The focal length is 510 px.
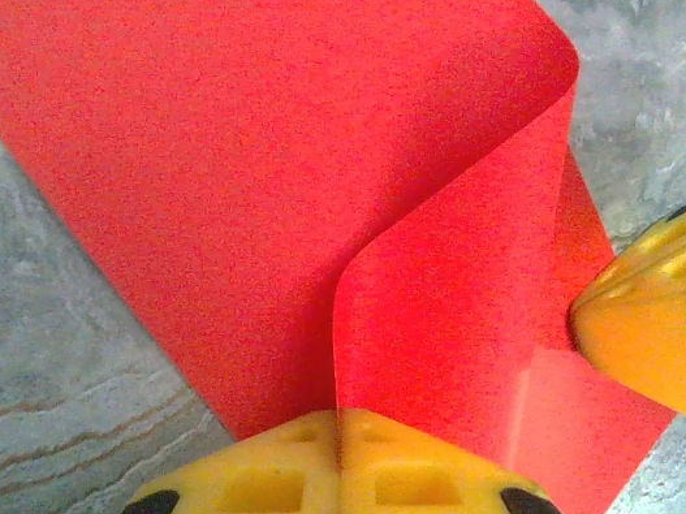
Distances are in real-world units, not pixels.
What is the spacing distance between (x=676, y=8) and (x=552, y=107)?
0.198 feet

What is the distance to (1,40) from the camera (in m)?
0.067

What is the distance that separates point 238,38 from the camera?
83mm

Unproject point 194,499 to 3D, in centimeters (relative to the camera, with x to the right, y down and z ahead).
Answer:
(-1.8, 3.0, 6.2)

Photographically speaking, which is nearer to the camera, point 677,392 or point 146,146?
point 146,146

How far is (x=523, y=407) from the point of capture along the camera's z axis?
0.382 feet

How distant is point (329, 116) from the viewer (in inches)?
3.59

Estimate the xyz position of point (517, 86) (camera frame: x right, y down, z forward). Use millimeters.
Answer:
(38, -37, 111)

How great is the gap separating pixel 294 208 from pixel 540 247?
0.175 feet

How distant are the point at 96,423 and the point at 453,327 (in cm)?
6.4

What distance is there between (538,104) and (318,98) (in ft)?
0.173

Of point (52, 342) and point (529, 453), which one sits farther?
point (529, 453)

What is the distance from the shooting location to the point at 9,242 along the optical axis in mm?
69

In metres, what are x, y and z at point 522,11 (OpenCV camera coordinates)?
(0.039, -0.054, 0.112)

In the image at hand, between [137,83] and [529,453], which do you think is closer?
[137,83]

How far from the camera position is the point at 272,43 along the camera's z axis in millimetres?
85

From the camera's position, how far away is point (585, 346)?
121 millimetres

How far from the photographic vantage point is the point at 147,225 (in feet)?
0.255

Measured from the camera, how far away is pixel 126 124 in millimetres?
75

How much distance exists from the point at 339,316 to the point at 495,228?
3.6 cm

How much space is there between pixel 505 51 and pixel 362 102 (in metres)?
0.038
